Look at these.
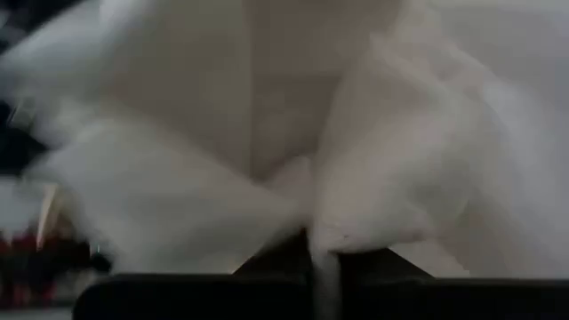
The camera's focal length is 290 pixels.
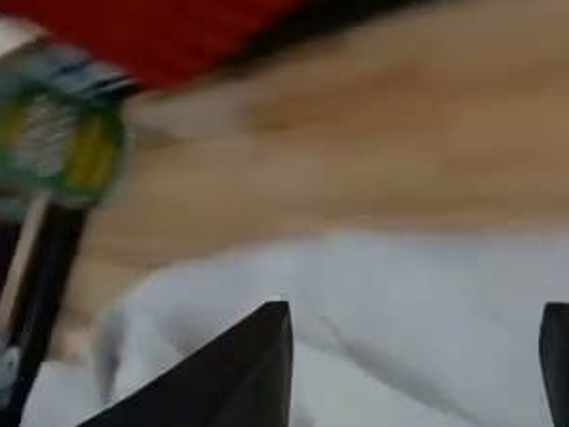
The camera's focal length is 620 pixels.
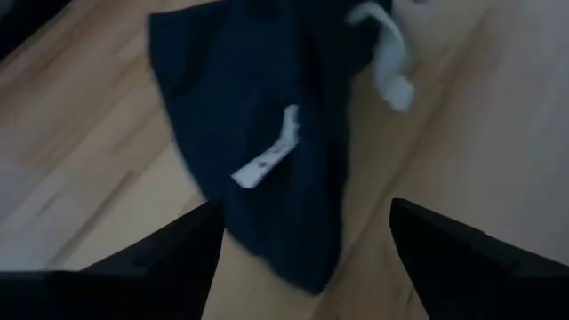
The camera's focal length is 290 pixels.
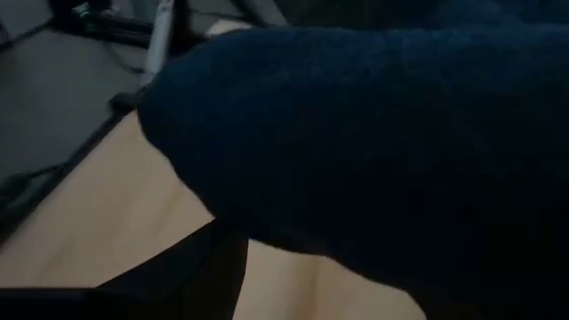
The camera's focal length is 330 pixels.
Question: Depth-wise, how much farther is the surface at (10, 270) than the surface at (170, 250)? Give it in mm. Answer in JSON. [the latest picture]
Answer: {"estimate_mm": 265}

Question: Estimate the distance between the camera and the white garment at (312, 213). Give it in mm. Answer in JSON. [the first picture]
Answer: {"estimate_mm": 90}

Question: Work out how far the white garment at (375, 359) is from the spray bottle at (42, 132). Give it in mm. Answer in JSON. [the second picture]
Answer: {"estimate_mm": 411}

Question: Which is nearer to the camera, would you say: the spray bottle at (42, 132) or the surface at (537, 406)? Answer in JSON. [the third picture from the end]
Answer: {"estimate": "surface at (537, 406)"}

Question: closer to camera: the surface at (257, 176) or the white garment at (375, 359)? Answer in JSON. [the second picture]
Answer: {"estimate": "white garment at (375, 359)"}

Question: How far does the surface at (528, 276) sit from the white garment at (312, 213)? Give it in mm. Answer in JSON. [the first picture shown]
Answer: {"estimate_mm": 137}

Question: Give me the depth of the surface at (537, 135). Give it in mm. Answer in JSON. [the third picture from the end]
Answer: {"estimate_mm": 284}

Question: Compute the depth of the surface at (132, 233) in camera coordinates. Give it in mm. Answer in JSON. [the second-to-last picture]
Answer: {"estimate_mm": 174}

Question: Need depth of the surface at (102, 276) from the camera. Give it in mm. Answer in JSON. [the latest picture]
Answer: {"estimate_mm": 344}

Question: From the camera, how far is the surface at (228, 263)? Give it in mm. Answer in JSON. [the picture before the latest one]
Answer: {"estimate_mm": 154}

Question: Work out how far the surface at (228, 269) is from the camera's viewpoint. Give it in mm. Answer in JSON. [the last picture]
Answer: {"estimate_mm": 84}

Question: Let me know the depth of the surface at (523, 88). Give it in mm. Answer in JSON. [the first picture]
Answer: {"estimate_mm": 165}

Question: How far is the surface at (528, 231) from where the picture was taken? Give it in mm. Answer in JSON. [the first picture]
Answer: {"estimate_mm": 150}

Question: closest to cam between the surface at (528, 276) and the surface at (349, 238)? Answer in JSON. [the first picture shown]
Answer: {"estimate": "surface at (349, 238)"}

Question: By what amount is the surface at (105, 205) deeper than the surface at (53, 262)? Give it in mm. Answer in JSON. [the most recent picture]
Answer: {"estimate_mm": 59}

